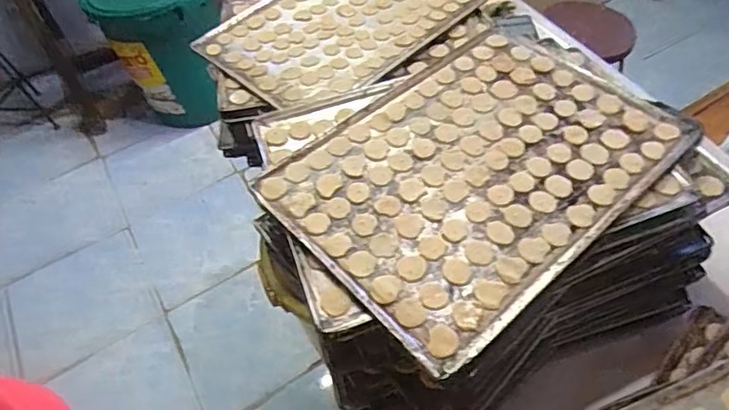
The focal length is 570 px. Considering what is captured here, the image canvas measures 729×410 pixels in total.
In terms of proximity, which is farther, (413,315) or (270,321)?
(270,321)

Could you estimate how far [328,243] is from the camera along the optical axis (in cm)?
61.5

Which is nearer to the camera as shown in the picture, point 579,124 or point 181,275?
point 579,124

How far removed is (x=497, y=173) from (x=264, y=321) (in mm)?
1180

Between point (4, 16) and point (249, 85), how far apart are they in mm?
1902

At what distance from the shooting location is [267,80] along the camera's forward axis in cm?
94.8

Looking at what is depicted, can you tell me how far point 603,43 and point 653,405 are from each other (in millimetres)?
1217

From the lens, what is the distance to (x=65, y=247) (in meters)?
2.100

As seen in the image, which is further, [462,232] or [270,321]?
[270,321]

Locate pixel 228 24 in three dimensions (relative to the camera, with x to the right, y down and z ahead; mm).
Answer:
(-254, -339, 1063)

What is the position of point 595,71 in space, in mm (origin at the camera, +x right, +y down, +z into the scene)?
(327, -189, 779)

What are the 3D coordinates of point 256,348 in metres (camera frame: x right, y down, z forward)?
(-0.308, 0.411, 1.672)

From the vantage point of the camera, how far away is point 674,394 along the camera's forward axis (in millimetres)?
607

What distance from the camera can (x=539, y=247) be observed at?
59.0 cm

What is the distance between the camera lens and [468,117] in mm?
723

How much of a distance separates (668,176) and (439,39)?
48.0cm

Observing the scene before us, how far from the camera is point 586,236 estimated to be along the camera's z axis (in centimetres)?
59.5

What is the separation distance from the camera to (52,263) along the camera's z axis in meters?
2.063

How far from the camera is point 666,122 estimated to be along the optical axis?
0.689 metres

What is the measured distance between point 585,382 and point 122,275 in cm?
160.5

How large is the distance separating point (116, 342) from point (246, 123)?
43.85 inches

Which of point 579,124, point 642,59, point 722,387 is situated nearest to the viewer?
point 722,387

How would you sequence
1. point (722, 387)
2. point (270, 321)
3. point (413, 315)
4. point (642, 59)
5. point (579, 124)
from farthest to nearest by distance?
point (642, 59)
point (270, 321)
point (579, 124)
point (722, 387)
point (413, 315)
